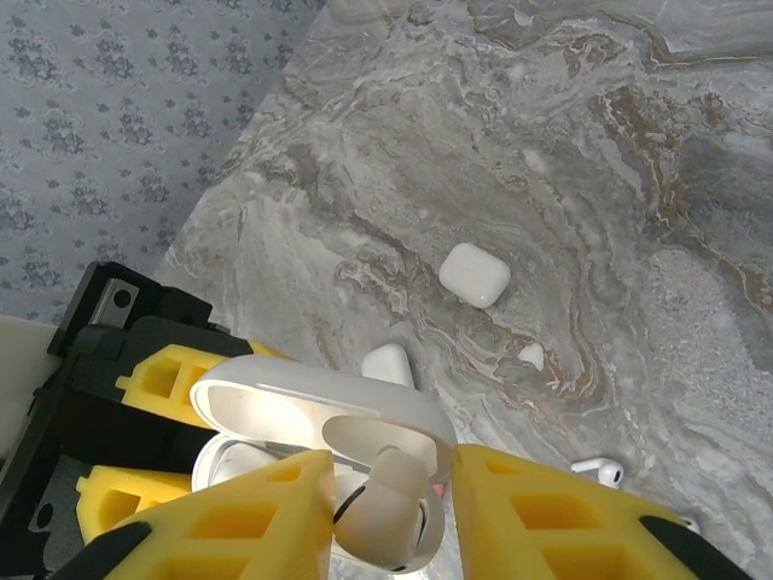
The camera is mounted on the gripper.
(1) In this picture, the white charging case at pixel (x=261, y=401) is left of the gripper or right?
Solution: left
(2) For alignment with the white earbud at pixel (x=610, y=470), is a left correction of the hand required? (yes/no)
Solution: No.
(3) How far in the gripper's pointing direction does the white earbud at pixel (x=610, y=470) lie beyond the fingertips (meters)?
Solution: 0.156
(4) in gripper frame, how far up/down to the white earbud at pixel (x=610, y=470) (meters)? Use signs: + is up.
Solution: -0.165
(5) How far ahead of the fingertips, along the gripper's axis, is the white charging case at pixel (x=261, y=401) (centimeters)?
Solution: 1.2
